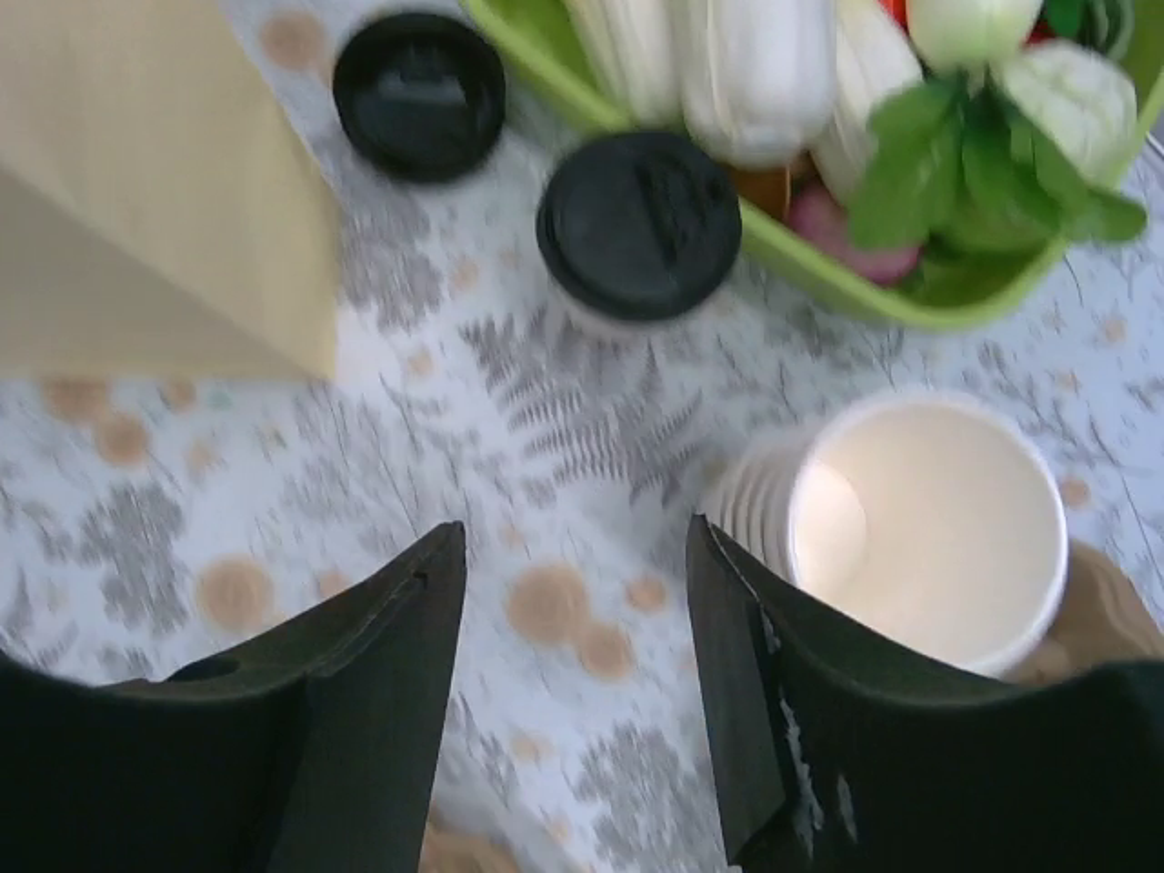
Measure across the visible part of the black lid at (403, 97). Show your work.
Physical size ≈ 9.3 cm
Edges: (335, 97), (504, 97)
Apparent size = 504 - 335 = 169 px
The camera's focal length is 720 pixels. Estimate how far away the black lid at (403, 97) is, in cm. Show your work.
Distance = focal length · physical size / apparent size = 720 · 9.3 / 169 = 39.6 cm
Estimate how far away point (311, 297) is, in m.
0.360
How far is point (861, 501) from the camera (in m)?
0.233
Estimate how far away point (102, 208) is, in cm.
19.6
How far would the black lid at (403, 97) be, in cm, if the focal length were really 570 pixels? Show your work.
Distance = focal length · physical size / apparent size = 570 · 9.3 / 169 = 31.4 cm
